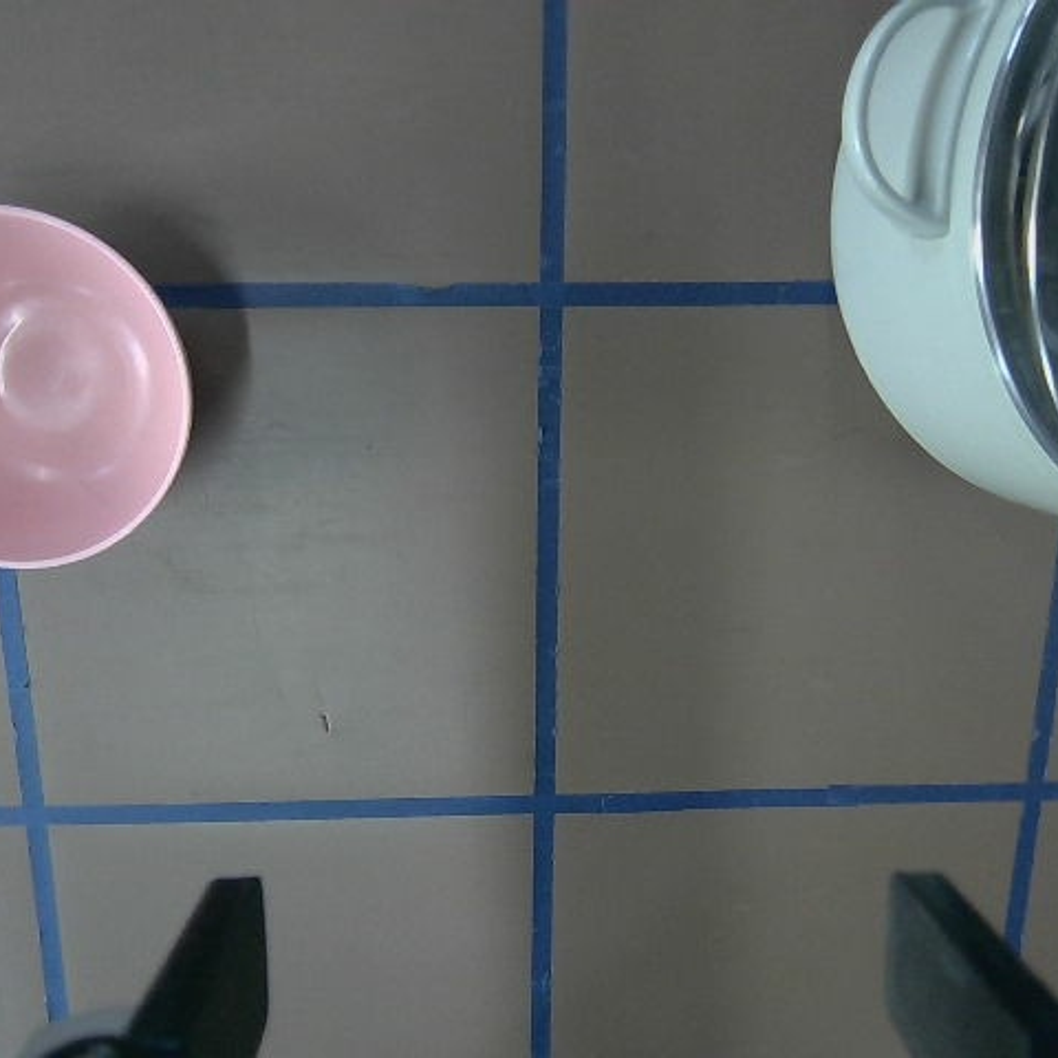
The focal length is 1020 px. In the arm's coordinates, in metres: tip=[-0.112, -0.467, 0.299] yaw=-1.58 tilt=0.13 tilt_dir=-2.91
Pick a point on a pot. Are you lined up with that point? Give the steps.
Pot: pixel (1010, 186)
Spot straight below the gripper: (498, 508)
Offset right in the picture ≈ 0.148 m
Offset up in the picture ≈ 0.123 m
Picture right, in the arm's axes = (cos(yaw), sin(yaw)) = (cos(-1.58), sin(-1.58)) = (-0.009, -1.000)
Picture up, in the arm's axes = (-sin(yaw), cos(yaw)) = (1.000, -0.009)
Move = offset right × picture right + offset up × picture up = 0.148 × (-0.009, -1.000) + 0.123 × (1.000, -0.009) = (0.122, -0.149) m
New position = tip + move = (-0.112, -0.467) + (0.122, -0.149) = (0.010, -0.616) m
Length of the move = √(0.122² + (-0.149)²) = 0.193 m
Lined up (within 0.02 m)? 0.193 ≥ 0.02, so no
